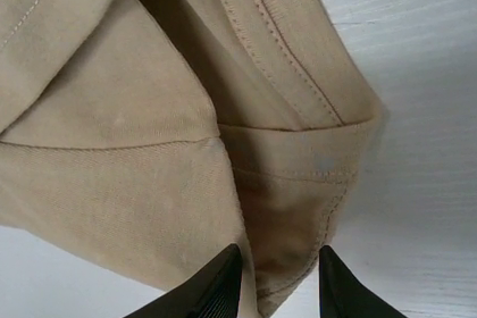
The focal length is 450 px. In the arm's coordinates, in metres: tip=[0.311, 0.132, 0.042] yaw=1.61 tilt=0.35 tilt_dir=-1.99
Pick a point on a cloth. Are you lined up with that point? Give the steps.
Cloth: at (180, 110)
Spot straight below the gripper: (298, 213)
Gap right in the image ≈ -0.040 m
Gap up in the image ≈ 0.038 m
Image right, in the arm's axes = (cos(yaw), sin(yaw)) = (cos(1.61), sin(1.61)) = (-0.039, 0.999)
Image up, in the arm's axes = (-sin(yaw), cos(yaw)) = (-0.999, -0.039)
Move = gap right × image right + gap up × image up = -0.040 × (-0.039, 0.999) + 0.038 × (-0.999, -0.039) = (-0.036, -0.041) m
New position = tip + move = (0.311, 0.132) + (-0.036, -0.041) = (0.275, 0.091) m
Length of the move = √((-0.036)² + (-0.041)²) = 0.055 m
Lined up (within 0.02 m)? 0.055 ≥ 0.02, so no
